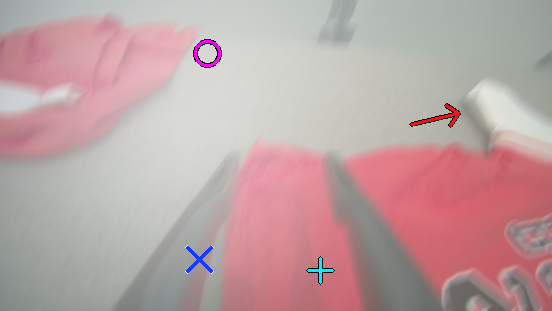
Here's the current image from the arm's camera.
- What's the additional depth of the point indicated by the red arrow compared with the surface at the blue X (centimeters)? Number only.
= 15.7
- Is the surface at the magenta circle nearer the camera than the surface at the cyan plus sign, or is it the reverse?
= surface at the cyan plus sign
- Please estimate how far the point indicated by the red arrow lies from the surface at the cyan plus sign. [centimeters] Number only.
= 22.5
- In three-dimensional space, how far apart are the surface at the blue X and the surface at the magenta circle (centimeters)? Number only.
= 23.1
